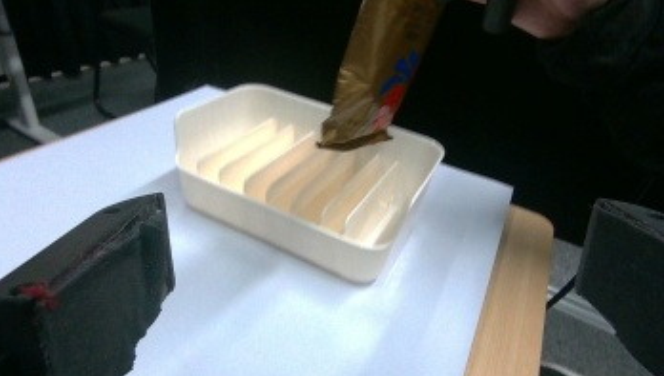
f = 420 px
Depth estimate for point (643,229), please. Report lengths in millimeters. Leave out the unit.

70

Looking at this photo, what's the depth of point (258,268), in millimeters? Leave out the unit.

363

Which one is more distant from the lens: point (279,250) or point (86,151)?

point (86,151)

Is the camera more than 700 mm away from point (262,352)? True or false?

false

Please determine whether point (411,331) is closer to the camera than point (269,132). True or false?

true

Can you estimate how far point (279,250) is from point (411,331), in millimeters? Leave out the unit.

137

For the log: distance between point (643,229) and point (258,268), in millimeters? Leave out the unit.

322

